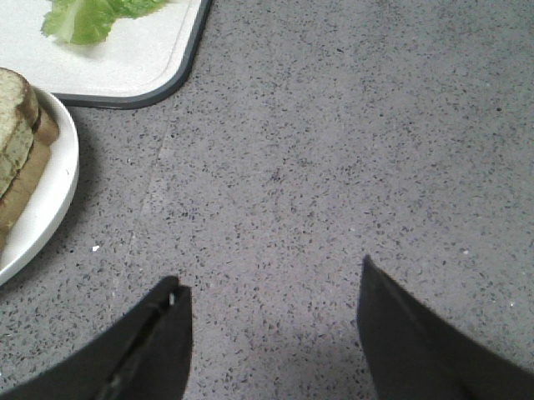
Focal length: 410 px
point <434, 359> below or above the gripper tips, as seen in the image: below
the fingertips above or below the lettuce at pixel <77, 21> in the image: below
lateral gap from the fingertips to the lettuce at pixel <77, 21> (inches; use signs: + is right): -6
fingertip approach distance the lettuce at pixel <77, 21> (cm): 25
